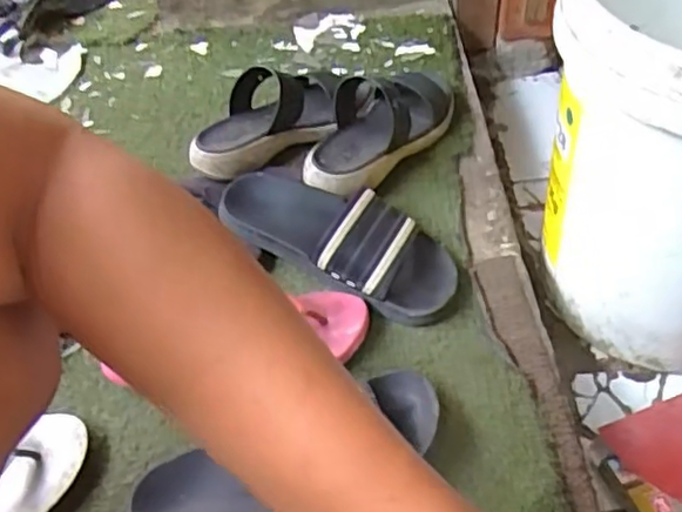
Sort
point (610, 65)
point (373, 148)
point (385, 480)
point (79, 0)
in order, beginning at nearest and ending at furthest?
point (385, 480) < point (610, 65) < point (373, 148) < point (79, 0)

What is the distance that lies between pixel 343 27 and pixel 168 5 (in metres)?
0.312

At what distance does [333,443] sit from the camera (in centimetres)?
25.8

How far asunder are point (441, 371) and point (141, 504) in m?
0.284

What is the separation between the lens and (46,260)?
27.9 cm

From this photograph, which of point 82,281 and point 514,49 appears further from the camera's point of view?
point 514,49

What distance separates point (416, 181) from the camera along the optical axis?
838 mm

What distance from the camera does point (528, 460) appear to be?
608mm

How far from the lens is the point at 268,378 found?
0.875 ft

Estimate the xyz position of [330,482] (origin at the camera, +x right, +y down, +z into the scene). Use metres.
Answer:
(-0.004, 0.080, 0.257)

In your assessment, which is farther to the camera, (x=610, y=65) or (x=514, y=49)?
(x=514, y=49)

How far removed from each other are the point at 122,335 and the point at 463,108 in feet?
2.290

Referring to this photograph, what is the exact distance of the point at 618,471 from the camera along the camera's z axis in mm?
658

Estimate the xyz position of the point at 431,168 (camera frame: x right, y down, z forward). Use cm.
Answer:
(10.7, -10.3, 85.9)

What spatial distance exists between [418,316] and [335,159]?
8.77 inches

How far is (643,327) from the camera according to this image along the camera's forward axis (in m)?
0.713

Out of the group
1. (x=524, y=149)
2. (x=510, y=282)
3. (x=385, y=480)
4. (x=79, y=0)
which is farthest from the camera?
(x=79, y=0)

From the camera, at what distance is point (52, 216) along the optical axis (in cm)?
27.4

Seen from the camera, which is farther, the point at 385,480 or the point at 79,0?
the point at 79,0

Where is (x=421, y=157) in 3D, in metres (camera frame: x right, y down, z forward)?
(0.097, -0.117, 0.868)

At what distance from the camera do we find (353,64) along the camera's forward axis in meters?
1.057

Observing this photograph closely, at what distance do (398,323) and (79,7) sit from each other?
3.335ft

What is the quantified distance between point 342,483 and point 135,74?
0.992 metres
